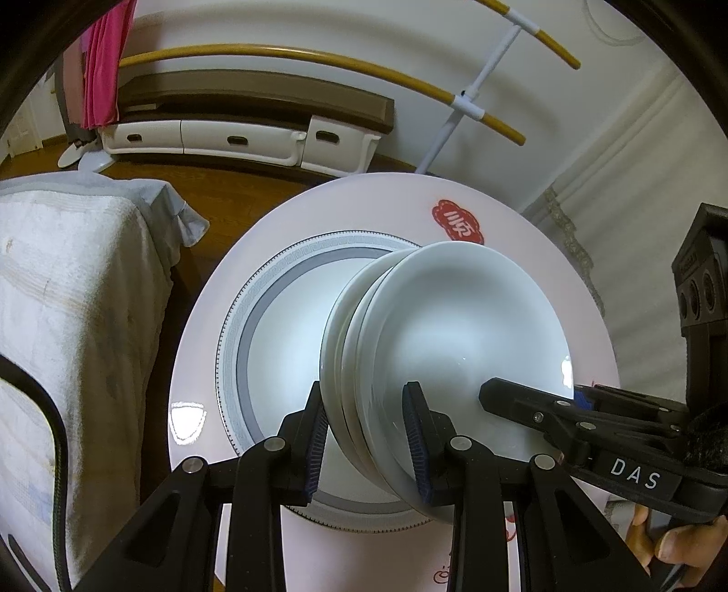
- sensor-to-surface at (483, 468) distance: 56 millimetres
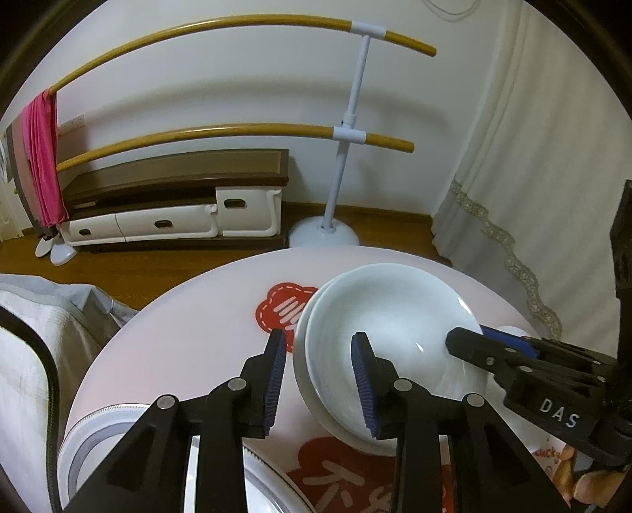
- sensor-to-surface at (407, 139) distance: 1015 millimetres
